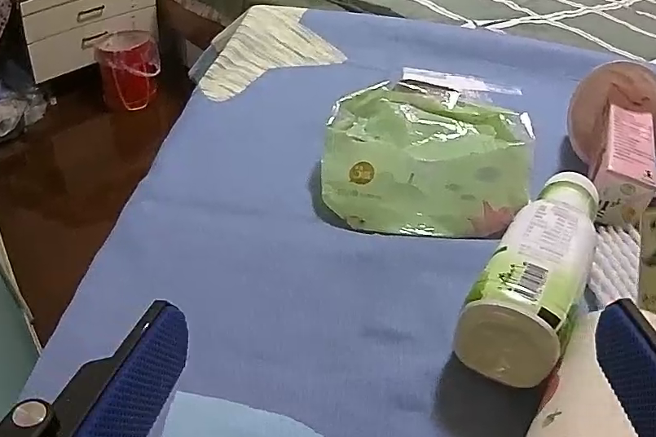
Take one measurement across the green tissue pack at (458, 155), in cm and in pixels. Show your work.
Actual span ≈ 14.0 cm
Opposite edges: (323, 146), (532, 161)
Span in pixels = √((532 - 323)² + (161 - 146)²) = 210 px
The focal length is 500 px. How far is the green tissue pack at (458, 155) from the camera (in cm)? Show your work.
Depth = focal length × actual span / span in pixels = 500 × 14.0 / 210 = 33.3 cm
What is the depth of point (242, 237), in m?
0.293
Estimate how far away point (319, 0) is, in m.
1.309
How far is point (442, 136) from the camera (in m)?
0.354
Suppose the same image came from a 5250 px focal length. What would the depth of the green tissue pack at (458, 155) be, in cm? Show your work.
Depth = focal length × actual span / span in pixels = 5250 × 14.0 / 210 = 350.0 cm
